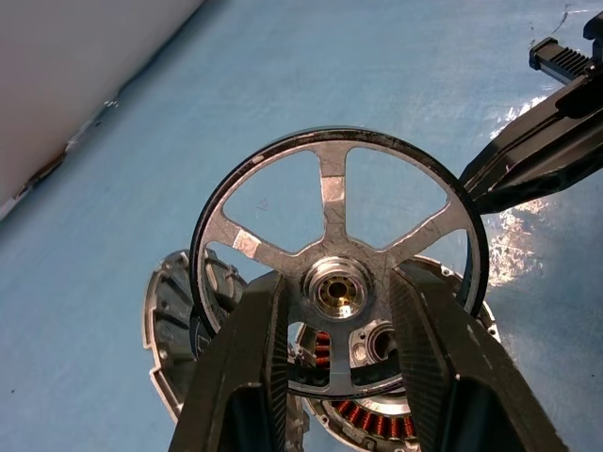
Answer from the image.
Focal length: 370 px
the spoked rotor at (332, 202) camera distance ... 3.7 in.
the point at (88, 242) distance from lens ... 14.4 in.
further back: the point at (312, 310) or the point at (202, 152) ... The point at (202, 152).
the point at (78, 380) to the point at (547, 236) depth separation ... 2.3 in.
